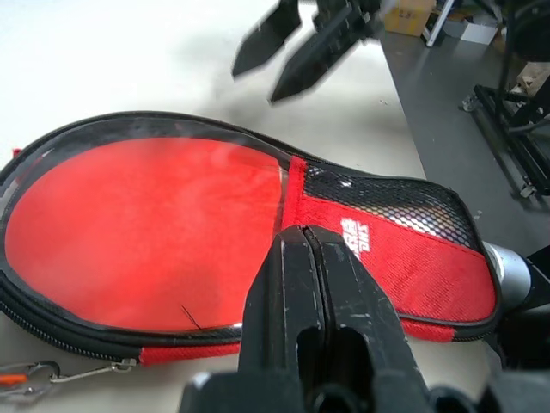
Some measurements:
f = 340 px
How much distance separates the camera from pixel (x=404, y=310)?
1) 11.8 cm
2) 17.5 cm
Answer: 2
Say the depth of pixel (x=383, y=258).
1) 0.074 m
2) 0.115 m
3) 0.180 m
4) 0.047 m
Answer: 3
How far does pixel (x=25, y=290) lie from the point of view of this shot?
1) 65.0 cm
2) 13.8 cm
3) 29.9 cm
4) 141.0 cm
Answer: 2
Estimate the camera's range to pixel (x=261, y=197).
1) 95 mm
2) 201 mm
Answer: 2
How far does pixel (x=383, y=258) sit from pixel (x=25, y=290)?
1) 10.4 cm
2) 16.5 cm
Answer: 2
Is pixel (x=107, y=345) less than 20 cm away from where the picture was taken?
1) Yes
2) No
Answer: 1
